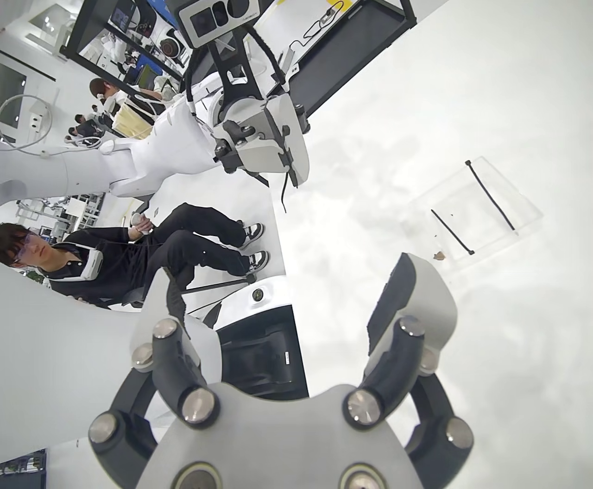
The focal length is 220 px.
The range from the camera to the point at (x=192, y=271) is 1087 millimeters.
The range from the camera to the point at (x=419, y=329) is 72 millimeters.
The point at (x=227, y=28) is at a depth of 155 millimeters.
The point at (x=494, y=43) lies at a distance from the point at (x=419, y=329) of about 477 millimeters.
The real-world distance between the point at (x=192, y=271) and the point at (x=78, y=255) is approximately 534 millimeters.
By my estimate, the point at (x=275, y=376) is 687 millimeters from the camera.
